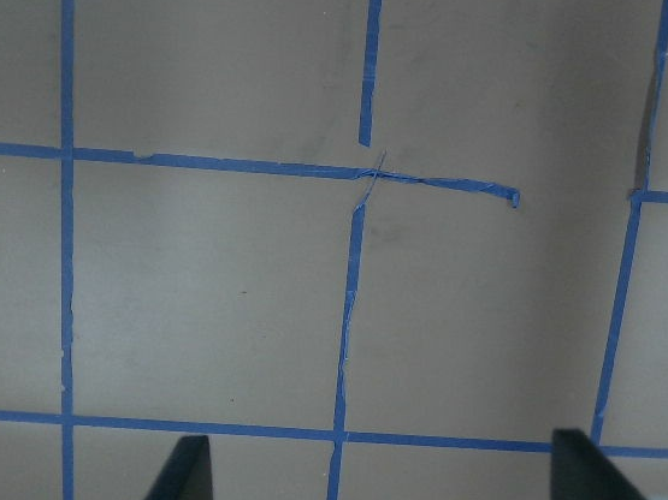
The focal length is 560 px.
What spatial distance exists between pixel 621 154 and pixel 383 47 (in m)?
0.219

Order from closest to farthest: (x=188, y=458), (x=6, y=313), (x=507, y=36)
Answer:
(x=188, y=458), (x=507, y=36), (x=6, y=313)

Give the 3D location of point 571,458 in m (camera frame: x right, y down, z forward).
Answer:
(0.057, 0.050, 0.133)

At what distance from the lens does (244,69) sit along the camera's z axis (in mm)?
450

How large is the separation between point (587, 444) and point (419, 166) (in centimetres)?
35.3

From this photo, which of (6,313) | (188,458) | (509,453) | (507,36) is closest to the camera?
(188,458)

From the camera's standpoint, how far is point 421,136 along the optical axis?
0.463 meters

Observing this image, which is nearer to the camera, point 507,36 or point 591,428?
point 507,36

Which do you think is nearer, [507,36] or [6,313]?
[507,36]

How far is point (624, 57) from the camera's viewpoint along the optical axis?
453mm

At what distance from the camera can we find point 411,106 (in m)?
0.458

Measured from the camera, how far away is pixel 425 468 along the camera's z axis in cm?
51.9

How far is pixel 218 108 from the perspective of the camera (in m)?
0.456

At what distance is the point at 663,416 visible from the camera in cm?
51.4

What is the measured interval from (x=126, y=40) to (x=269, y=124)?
130mm

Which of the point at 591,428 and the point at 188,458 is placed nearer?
the point at 188,458

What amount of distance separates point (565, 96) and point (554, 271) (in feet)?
0.484

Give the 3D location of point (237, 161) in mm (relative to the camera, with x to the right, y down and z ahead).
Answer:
(-80, -74, 464)

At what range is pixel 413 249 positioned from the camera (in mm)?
480

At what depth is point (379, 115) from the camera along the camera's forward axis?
1.506 ft

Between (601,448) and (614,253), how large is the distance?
0.186 metres

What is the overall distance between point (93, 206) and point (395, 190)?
0.254m

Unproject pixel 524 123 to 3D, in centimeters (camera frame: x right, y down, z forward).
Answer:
(15.8, -10.5, 46.2)
